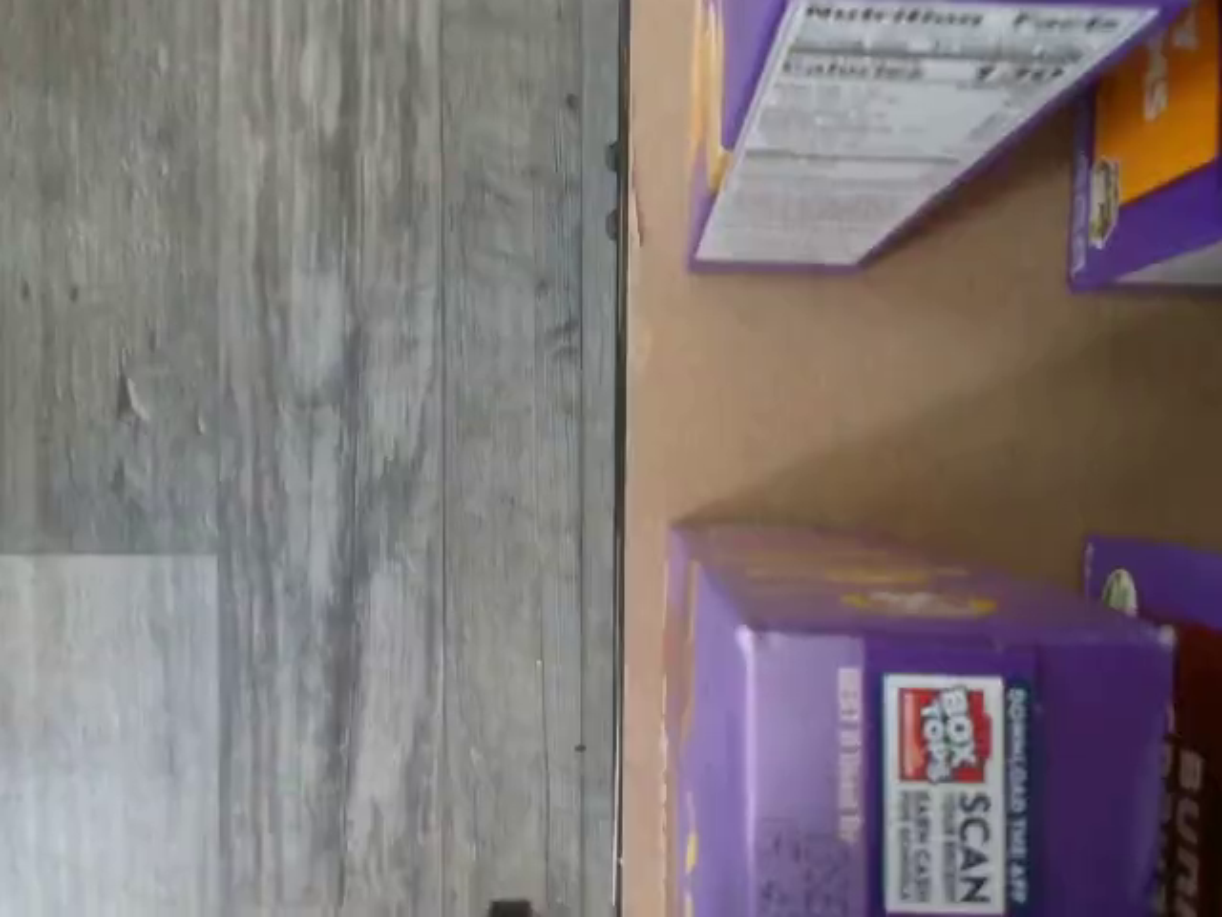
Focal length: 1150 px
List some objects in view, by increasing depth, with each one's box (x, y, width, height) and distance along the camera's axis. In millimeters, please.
- purple snack box: [664, 525, 508, 392], 122 mm
- purple snack box: [689, 0, 497, 269], 178 mm
- purple snack box: [1069, 0, 153, 290], 270 mm

